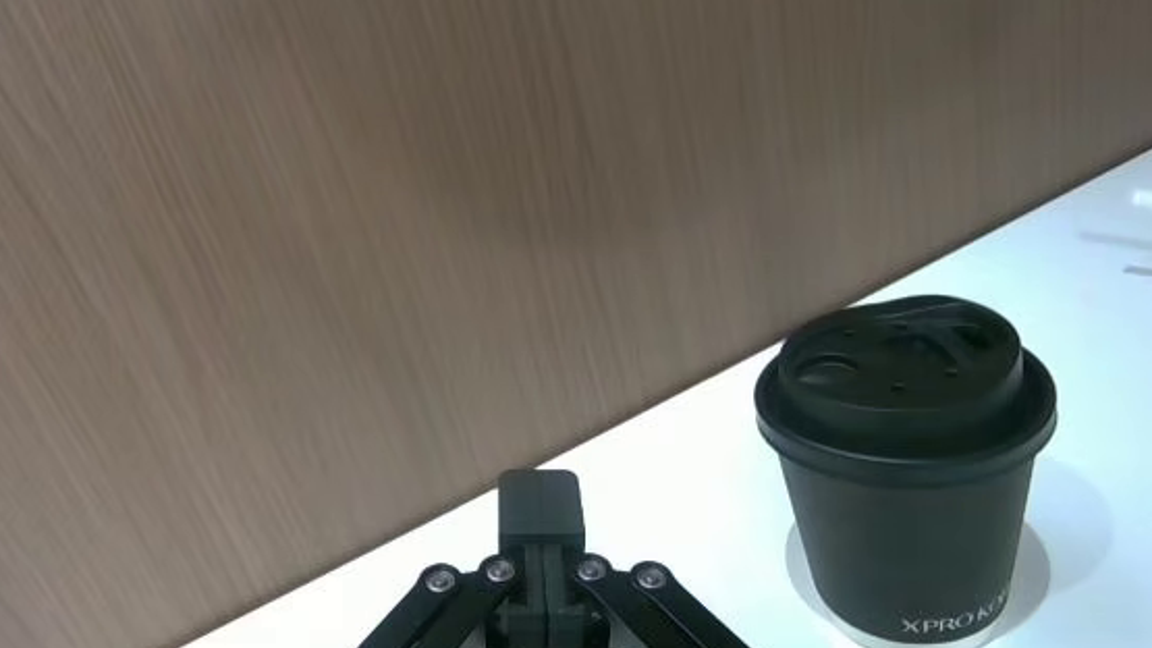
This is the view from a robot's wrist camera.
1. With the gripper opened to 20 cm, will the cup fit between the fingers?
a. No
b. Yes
b. Yes
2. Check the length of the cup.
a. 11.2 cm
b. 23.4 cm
a. 11.2 cm
